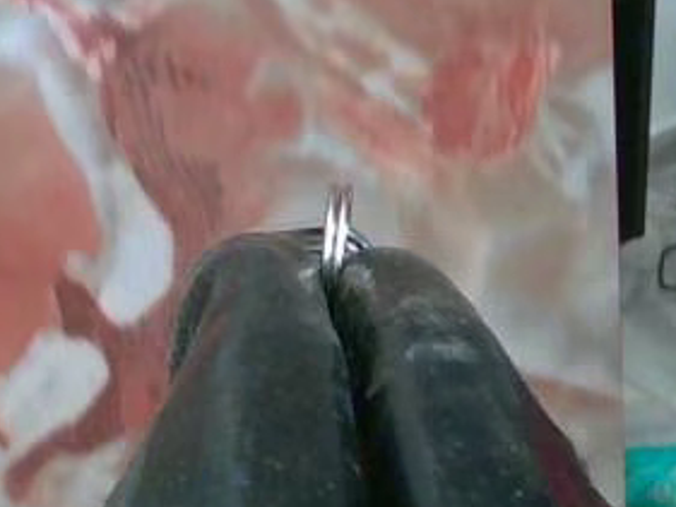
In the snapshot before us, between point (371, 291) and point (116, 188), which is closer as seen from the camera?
point (371, 291)

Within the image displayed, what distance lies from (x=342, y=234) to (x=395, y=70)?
141 millimetres

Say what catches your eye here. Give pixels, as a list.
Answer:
- key ring (333, 229)

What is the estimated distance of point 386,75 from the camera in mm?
234

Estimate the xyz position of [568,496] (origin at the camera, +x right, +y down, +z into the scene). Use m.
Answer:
(0.014, 0.015, 0.060)

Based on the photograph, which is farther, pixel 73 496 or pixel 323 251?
pixel 73 496

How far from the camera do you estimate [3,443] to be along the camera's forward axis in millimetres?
210

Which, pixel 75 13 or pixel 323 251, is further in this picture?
pixel 75 13

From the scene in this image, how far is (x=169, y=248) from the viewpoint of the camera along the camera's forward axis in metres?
0.218

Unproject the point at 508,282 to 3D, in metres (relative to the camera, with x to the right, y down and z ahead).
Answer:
(0.048, 0.008, 0.277)

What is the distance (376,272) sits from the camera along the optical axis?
85 millimetres

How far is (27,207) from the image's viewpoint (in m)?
0.197

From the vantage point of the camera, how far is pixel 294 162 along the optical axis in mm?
228

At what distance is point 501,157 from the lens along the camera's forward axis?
0.261m

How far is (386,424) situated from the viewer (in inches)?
2.53

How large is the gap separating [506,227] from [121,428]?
4.65 inches

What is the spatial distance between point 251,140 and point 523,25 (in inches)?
3.15
